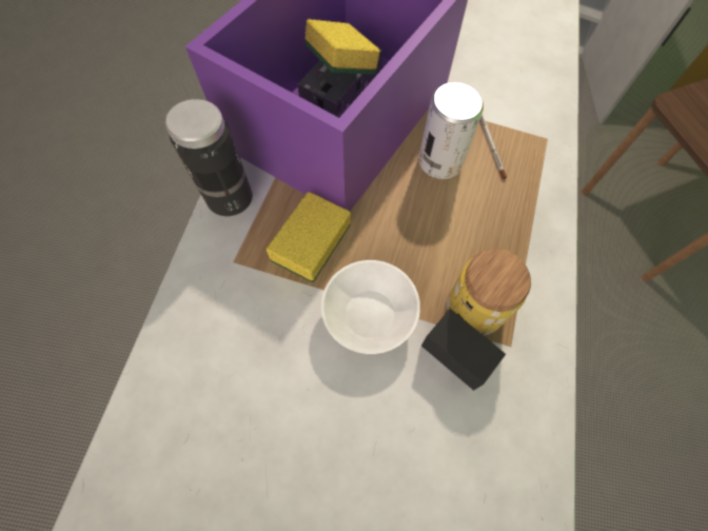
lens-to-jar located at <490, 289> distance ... 17.6 inches
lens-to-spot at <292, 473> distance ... 18.7 inches
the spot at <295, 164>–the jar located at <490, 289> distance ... 11.3 inches
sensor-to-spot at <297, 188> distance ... 24.2 inches
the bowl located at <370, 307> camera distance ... 21.5 inches
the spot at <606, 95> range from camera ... 65.7 inches
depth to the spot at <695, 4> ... 80.4 inches
